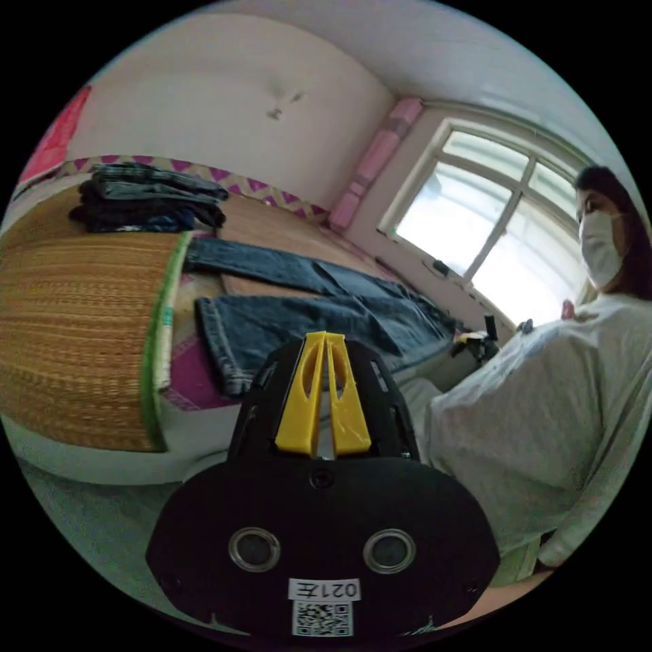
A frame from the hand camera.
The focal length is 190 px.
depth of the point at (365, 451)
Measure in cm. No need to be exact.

6

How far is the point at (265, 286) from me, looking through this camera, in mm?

328

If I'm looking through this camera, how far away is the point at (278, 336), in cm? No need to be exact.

24

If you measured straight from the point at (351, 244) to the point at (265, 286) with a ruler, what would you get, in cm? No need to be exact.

154

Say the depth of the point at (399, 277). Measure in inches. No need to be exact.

60

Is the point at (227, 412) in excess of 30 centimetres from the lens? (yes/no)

no

